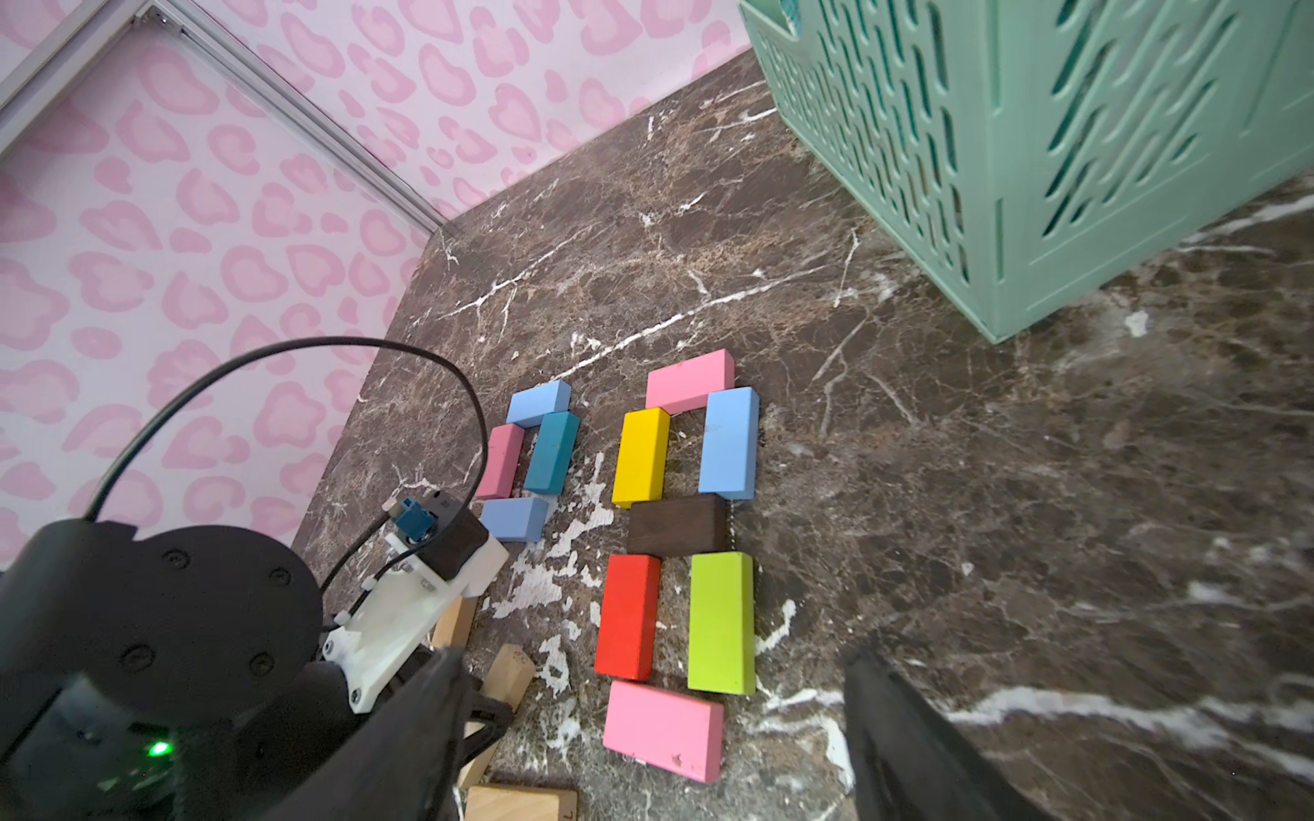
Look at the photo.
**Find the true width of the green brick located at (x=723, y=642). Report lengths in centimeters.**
It measures about 3.2 cm.

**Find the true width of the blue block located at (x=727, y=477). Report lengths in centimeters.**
It measures about 3.1 cm.

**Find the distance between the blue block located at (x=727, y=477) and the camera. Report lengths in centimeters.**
Around 26.0 cm.

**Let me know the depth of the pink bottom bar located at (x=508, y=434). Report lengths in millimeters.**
Somewhere near 398 mm.

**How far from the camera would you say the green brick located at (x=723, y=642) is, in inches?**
I'd estimate 8.9 in.

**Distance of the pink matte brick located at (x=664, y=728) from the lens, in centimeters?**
Roughly 22.5 cm.

